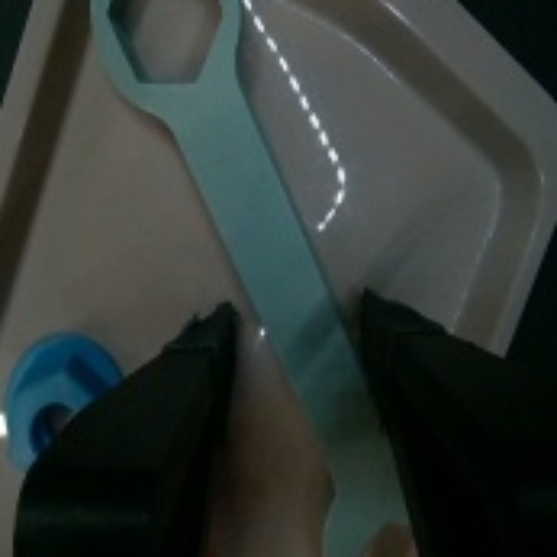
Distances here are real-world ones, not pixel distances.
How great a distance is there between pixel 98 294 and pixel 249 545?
0.076 metres

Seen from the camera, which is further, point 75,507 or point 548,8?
point 548,8

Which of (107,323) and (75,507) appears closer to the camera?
(75,507)

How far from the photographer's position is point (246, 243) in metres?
0.133

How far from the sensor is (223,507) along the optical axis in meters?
0.158

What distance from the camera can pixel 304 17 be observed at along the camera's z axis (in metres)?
0.139

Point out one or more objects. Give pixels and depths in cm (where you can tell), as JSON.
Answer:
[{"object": "blue disc", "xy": [59, 387], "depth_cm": 13.2}, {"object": "tray", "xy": [481, 104]}]

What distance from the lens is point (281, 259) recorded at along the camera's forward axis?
0.439 ft

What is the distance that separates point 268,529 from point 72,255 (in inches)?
3.43

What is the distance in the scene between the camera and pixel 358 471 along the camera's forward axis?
0.143m

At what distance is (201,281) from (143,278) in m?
0.016

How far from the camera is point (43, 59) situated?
0.408 feet

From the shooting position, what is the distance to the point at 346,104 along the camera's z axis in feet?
0.470

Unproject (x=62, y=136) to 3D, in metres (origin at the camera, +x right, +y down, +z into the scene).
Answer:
(-0.059, -0.029, 0.135)

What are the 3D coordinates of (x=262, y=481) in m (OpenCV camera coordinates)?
(-0.005, 0.047, 0.158)

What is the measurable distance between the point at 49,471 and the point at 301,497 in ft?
0.328

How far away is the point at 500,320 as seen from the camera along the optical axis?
0.481 ft
